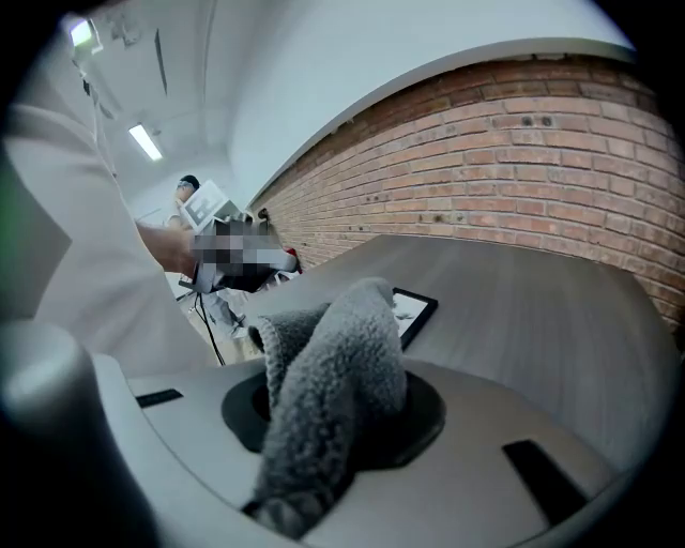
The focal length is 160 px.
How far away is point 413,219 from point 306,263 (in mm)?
1531

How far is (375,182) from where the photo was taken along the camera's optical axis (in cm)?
82.9

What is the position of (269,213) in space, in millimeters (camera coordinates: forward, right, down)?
(2427, -1167, -914)

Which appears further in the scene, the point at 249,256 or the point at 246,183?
the point at 246,183

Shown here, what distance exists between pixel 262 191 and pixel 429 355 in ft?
8.533

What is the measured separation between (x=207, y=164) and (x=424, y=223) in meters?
4.377

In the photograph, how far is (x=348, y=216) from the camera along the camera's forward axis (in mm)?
1114

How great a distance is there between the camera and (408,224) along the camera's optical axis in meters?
0.790

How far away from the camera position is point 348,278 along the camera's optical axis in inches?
21.27

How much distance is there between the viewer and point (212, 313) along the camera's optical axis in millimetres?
1305

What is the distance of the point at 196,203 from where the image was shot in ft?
0.584

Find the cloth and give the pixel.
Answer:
[332, 386]

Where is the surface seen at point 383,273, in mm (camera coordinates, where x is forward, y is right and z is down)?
(517, 138, 12)

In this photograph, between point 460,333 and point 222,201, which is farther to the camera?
point 460,333

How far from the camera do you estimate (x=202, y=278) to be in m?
0.193

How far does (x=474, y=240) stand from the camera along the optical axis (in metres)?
0.565

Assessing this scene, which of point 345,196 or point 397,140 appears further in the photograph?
point 345,196

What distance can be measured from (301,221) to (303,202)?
0.244m
